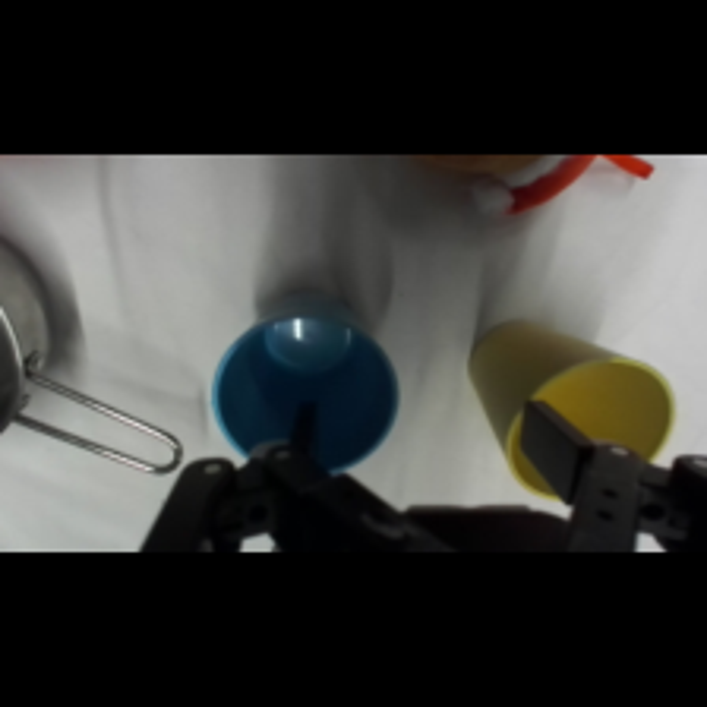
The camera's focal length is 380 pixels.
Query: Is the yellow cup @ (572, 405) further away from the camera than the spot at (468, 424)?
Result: no
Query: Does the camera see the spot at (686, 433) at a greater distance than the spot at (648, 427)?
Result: yes
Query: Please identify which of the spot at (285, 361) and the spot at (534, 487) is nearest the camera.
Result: the spot at (534, 487)
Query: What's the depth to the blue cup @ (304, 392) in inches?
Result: 9.2 in
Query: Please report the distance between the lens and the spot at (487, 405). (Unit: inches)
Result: 8.4 in
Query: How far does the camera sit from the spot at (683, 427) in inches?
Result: 11.2 in
